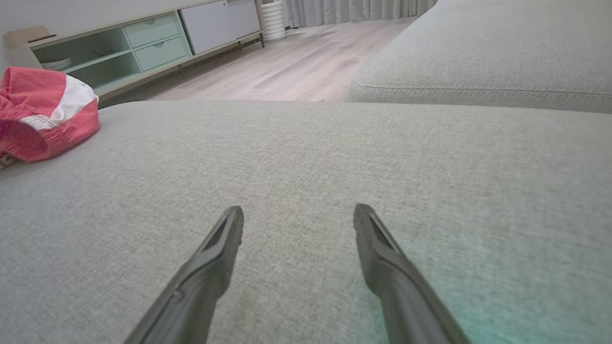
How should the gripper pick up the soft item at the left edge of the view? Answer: The gripper should pinch a raised fold of the fabric gently and lift it slowly, so that it does not also catch the upholstery beneath.
how far is the spot at pixel [544, 14] from the spot at pixel [158, 67] in real life
Measure in centimeters. No need to be exact. Digits only. Answer: 214
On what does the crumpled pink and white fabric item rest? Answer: It rests on the grey upholstered surface in front of the gripper.
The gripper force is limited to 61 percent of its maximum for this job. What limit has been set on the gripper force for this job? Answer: The gripper force is limited to 61 percent of its maximum.
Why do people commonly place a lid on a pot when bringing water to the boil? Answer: A lid retains heat and steam, so the water boils sooner and less energy is used.
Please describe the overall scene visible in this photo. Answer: The view looks across a grey upholstered surface, with two dark gripper fingers in the foreground and a crumpled fabric item at the left edge. A low cabinet with pale green sections stands in the background on a light wood-look floor. Another grey upholstered piece is at the upper right, and a curtain hangs at the far end of the room.
